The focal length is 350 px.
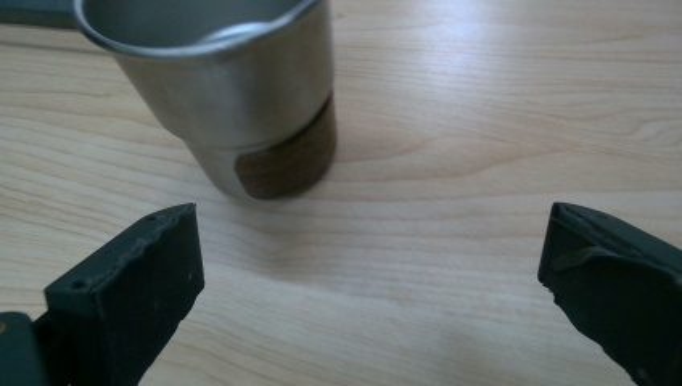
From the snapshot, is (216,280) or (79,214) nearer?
(216,280)

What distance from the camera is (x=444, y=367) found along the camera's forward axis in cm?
12.0

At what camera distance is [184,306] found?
7.8 centimetres

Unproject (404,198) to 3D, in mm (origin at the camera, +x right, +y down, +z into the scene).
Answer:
(29, 3, 156)

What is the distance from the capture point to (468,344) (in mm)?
123

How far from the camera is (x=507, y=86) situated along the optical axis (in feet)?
0.617

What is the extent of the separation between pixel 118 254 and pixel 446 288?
0.111 meters

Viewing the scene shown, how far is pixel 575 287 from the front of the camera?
0.244 feet

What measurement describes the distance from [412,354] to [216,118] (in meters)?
0.103

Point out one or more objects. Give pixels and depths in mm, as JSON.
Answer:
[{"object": "metal cup", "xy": [234, 89], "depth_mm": 96}]

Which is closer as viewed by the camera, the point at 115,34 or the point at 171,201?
the point at 115,34

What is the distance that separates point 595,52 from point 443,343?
7.39 inches

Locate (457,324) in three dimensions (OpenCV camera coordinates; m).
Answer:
(0.043, 0.048, 0.127)

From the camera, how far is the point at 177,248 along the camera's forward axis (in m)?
0.076

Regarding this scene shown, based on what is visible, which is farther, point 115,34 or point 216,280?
point 216,280

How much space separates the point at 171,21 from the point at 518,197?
0.160 m

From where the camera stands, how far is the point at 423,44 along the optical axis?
211mm

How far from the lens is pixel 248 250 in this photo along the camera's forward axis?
14.7 cm
